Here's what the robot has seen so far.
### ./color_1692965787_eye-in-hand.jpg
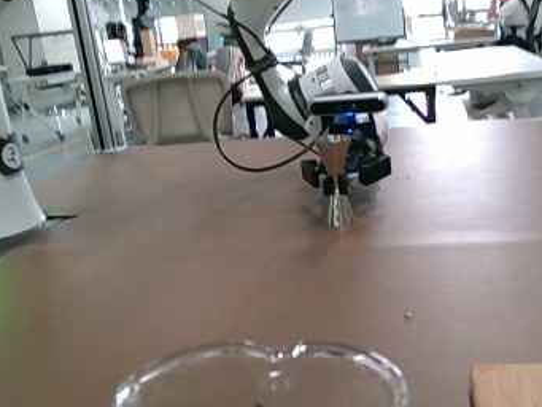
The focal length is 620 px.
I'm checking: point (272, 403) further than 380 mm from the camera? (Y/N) N
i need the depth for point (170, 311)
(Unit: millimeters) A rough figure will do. The depth is 633 mm.
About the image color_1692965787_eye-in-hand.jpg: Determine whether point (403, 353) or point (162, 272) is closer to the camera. Point (403, 353) is closer.
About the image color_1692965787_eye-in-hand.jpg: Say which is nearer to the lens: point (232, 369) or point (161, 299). Closer: point (232, 369)
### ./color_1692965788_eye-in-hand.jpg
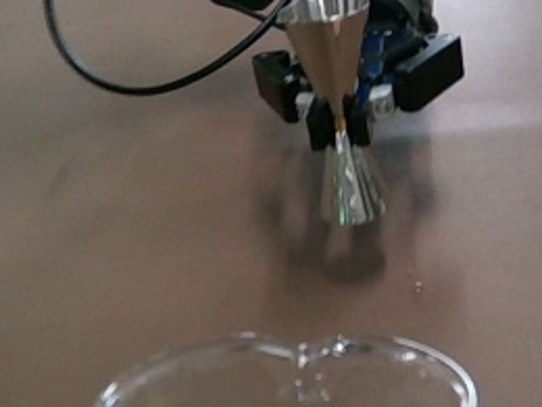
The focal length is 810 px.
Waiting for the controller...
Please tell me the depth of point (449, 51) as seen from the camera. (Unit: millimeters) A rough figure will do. 473 mm, roughly.
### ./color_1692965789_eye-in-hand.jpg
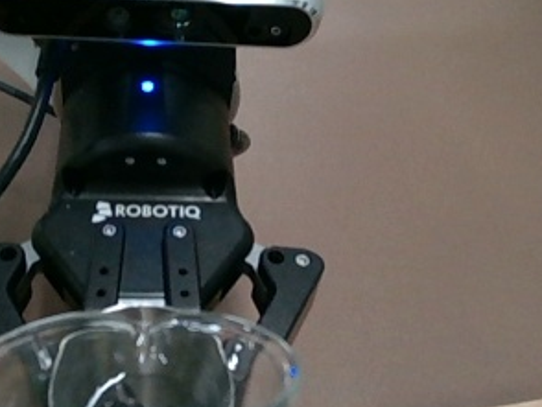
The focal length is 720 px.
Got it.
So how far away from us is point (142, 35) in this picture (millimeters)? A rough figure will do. About 227 mm.
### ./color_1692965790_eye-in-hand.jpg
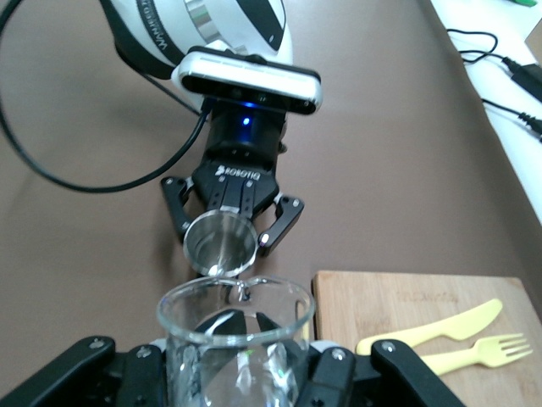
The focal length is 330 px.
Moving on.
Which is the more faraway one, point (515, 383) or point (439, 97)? Point (439, 97) is further.
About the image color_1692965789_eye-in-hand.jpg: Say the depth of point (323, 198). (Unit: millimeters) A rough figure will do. Point (323, 198) sits about 406 mm away.
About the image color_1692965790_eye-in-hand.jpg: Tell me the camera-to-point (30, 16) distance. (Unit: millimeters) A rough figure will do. Close to 570 mm.
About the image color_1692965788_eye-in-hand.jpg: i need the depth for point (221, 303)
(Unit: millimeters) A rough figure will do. Maybe 475 mm.
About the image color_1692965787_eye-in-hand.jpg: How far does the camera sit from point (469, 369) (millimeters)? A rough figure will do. It's 454 mm away.
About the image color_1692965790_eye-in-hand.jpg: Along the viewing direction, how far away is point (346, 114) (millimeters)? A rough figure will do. Around 526 mm.
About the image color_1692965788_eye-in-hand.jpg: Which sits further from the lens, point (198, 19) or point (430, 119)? Point (198, 19) is more distant.
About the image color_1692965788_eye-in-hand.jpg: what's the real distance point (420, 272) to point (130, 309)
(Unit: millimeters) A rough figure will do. Somewhere around 169 mm.
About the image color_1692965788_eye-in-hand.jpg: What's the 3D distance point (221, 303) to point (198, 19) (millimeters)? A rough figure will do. Straight line: 506 mm.
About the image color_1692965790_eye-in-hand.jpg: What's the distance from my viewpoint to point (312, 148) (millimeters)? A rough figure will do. I'd estimate 472 mm.
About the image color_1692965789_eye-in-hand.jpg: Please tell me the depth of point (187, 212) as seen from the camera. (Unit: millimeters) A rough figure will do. Roughly 243 mm.
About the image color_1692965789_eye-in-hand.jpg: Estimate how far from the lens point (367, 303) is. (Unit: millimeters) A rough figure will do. Looks like 361 mm.
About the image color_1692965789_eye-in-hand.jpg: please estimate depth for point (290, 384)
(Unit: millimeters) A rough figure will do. The depth is 132 mm.
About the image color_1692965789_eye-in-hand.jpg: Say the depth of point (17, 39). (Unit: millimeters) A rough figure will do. About 255 mm.
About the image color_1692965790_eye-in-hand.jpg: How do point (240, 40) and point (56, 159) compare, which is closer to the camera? Point (240, 40) sits closer.
